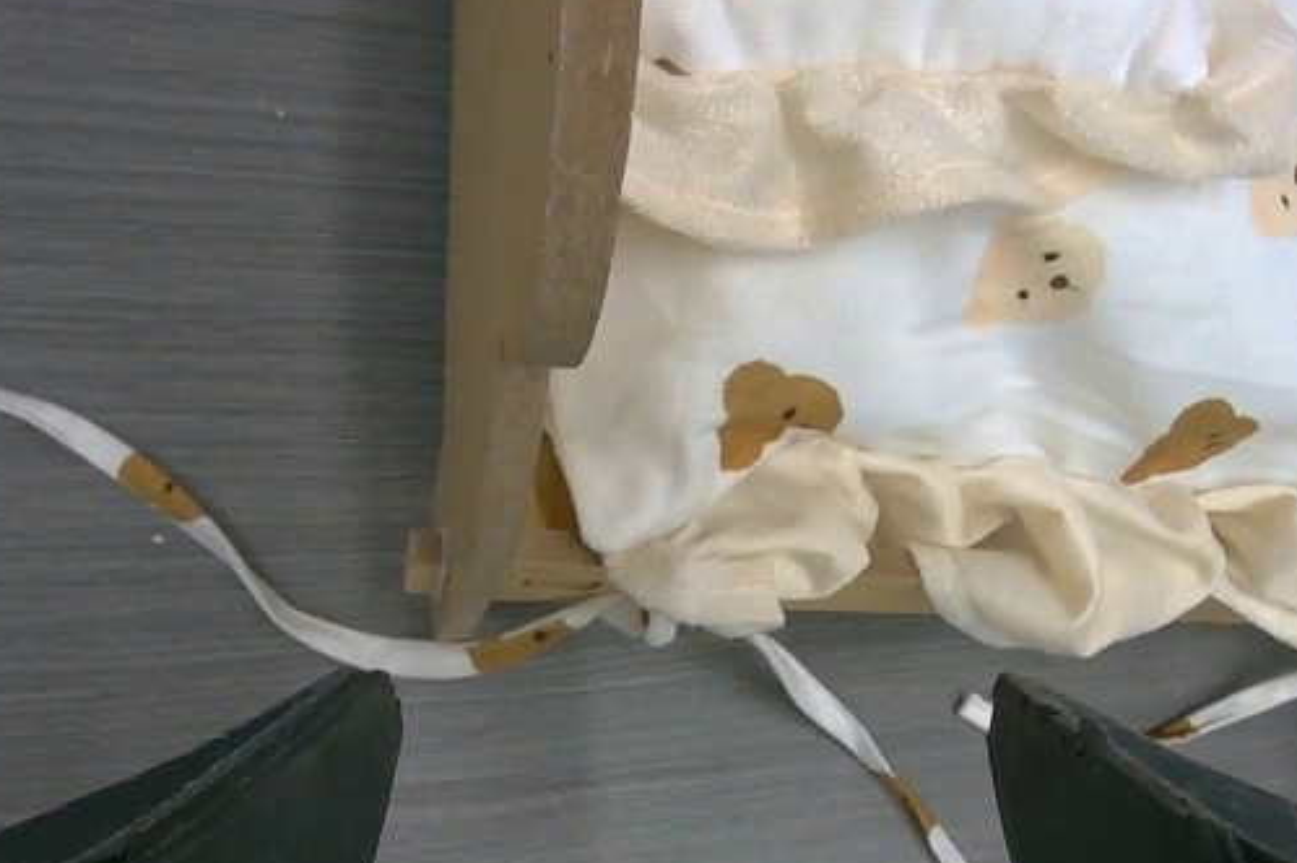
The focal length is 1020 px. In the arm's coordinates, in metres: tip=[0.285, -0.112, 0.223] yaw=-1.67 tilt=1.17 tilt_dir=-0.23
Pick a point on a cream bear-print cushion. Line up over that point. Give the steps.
Cream bear-print cushion: at (830, 89)
Spot straight below the gripper: (509, 788)
Offset right in the picture ≈ 0.035 m
Offset up in the picture ≈ 0.131 m
Picture right, in the arm's axes = (cos(yaw), sin(yaw)) = (cos(-1.67), sin(-1.67)) = (-0.099, -0.995)
Picture up, in the arm's axes = (-sin(yaw), cos(yaw)) = (0.995, -0.099)
Move = offset right × picture right + offset up × picture up = 0.035 × (-0.099, -0.995) + 0.131 × (0.995, -0.099) = (0.127, -0.048) m
Goal = tip + move = (0.285, -0.112) + (0.127, -0.048) = (0.412, -0.160) m
Length of the move = √(0.127² + (-0.048)²) = 0.136 m
Lined up before the move (within 0.02 m)? 0.136 ≥ 0.02, so no
